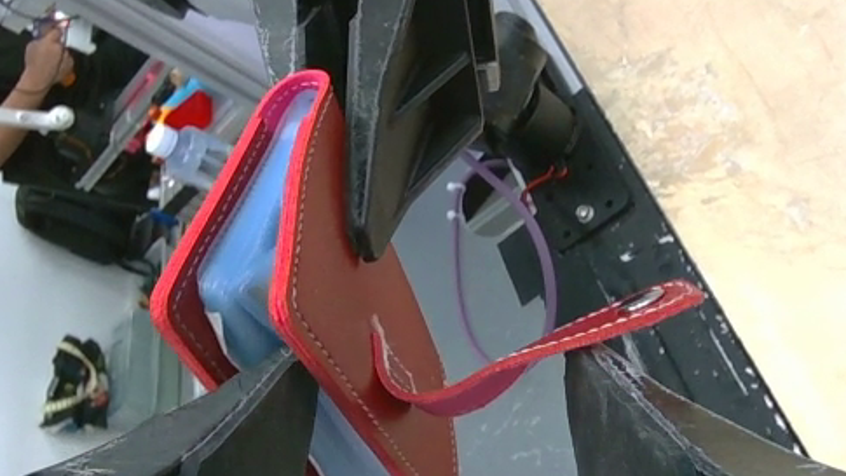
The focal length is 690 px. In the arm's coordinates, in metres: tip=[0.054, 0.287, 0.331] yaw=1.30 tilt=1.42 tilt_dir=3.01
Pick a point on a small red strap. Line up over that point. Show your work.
Small red strap: pixel (391, 377)
Spot straight below the gripper: (436, 349)
Gap right in the image ~ -0.019 m
Gap up in the image ~ -0.001 m
Image right, in the arm's axes = (cos(yaw), sin(yaw)) = (cos(1.30), sin(1.30)) = (0.267, 0.964)
Image up, in the arm's axes = (-sin(yaw), cos(yaw)) = (-0.964, 0.267)
Move = gap right * image right + gap up * image up = -0.019 * (0.267, 0.964) + (-0.001) * (-0.964, 0.267) = (-0.004, -0.019) m
Target = tip + move = (0.054, 0.287) + (-0.004, -0.019) = (0.050, 0.268) m
Distance to move = sqrt((-0.004)**2 + (-0.019)**2) = 0.019 m
Lined up before moving (within 0.02 m)? 0.019 < 0.02, so yes
